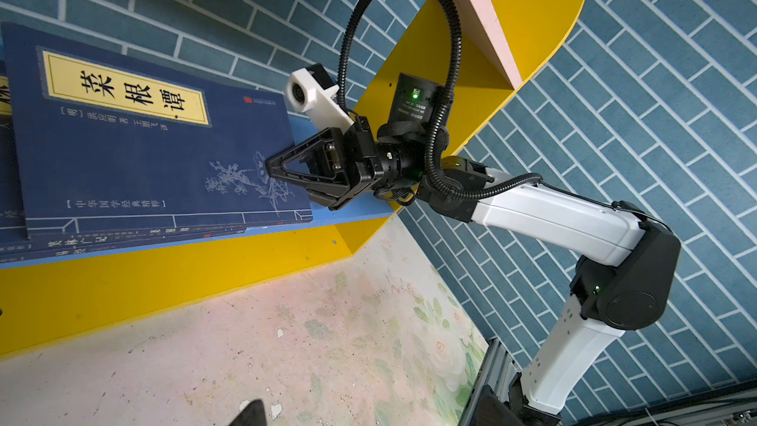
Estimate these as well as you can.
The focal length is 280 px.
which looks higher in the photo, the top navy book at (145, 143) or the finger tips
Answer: the top navy book at (145, 143)
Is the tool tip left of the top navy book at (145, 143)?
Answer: no
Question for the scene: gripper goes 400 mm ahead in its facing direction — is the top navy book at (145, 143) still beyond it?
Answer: no
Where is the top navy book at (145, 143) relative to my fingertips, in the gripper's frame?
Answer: left 168 mm; up 57 mm; forward 165 mm
